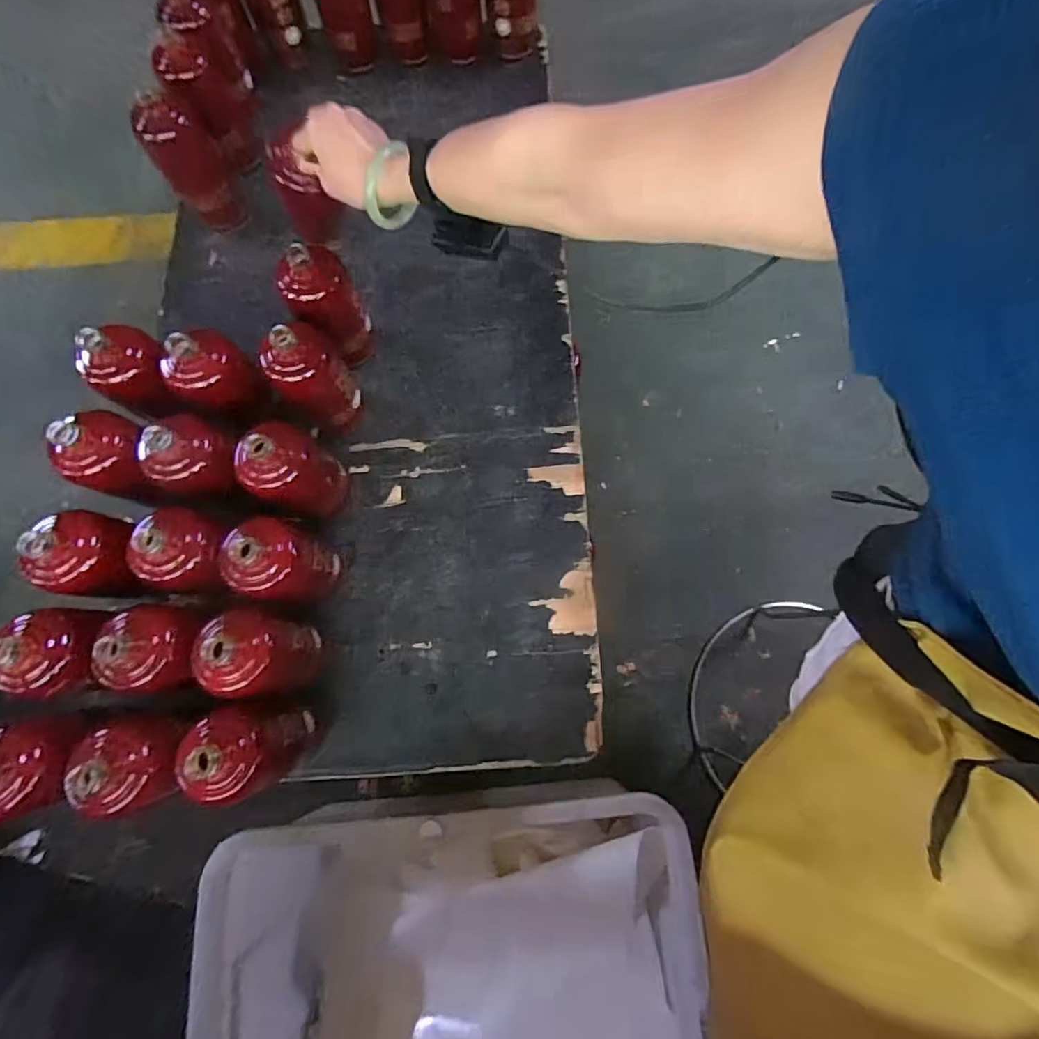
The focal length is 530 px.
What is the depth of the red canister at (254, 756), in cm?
53.3
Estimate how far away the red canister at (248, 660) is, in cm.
55.5
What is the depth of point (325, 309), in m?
0.638
